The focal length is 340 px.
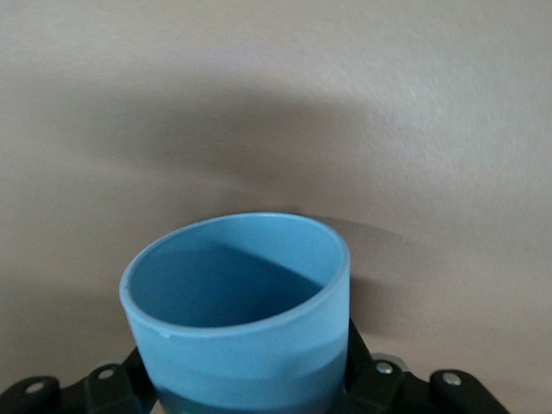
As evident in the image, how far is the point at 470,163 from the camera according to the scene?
0.455 ft

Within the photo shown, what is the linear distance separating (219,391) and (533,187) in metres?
0.14

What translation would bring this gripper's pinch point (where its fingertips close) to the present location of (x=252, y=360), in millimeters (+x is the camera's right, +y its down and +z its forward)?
(4, -18, -73)

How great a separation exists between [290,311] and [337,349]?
2.8 cm

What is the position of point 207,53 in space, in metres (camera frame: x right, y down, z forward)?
(-0.030, -0.065, 0.140)

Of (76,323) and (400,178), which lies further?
(76,323)

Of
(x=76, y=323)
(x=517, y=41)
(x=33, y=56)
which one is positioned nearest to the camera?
(x=517, y=41)

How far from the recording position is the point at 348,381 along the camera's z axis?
12.2 cm

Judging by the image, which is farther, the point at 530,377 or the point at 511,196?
the point at 530,377

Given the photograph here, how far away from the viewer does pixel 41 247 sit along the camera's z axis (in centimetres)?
17.4

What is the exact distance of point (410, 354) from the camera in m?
0.17

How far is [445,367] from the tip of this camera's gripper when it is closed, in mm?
96

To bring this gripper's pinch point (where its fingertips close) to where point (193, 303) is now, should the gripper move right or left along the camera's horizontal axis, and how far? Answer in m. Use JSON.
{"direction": "left", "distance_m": 0.026}

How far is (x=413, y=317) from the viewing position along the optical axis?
160 mm

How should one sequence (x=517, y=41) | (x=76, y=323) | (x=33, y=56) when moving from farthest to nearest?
(x=76, y=323), (x=33, y=56), (x=517, y=41)

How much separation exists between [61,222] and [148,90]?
83mm

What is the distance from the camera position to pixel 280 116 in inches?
5.62

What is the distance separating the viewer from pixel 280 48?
136 mm

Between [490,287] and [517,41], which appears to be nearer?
[517,41]

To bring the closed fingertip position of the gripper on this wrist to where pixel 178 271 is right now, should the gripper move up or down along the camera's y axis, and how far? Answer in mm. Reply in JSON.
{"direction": "up", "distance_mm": 33}

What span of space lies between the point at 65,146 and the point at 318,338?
0.14 m

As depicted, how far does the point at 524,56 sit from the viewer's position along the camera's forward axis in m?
0.13

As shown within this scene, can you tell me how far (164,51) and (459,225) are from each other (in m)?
0.15

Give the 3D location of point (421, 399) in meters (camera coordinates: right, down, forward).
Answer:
(0.043, 0.058, 0.100)

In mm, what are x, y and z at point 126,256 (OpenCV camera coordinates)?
(-78, 25, 171)

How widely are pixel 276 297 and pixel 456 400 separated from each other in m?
0.08

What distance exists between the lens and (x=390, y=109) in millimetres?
137
